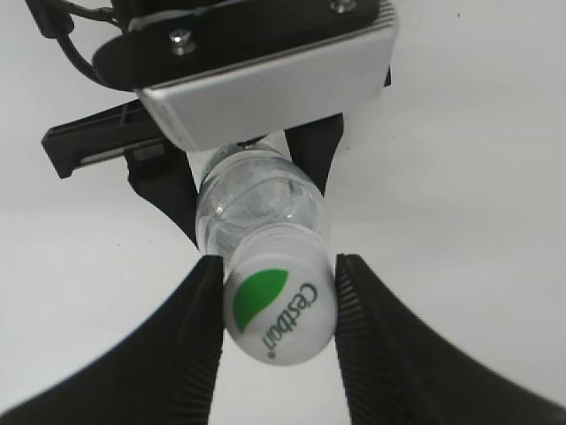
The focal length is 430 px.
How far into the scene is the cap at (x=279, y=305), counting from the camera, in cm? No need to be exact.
I'd say 11 cm.
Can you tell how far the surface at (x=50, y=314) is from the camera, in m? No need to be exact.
Roughly 0.31 m.
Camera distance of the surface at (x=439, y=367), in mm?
Somewhere near 70 mm.
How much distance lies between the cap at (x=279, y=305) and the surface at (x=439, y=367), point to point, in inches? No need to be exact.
Somewhere around 2 in.
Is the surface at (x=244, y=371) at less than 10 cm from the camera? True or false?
false
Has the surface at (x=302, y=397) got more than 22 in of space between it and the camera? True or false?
false
